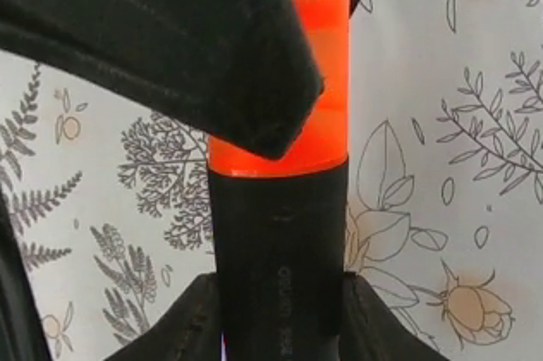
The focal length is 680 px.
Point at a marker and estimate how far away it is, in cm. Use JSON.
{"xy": [279, 210], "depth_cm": 12.5}
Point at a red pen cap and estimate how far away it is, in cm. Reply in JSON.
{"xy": [320, 146], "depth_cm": 12.3}
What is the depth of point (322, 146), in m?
0.123
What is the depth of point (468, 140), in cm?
18.5
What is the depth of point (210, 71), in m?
0.079
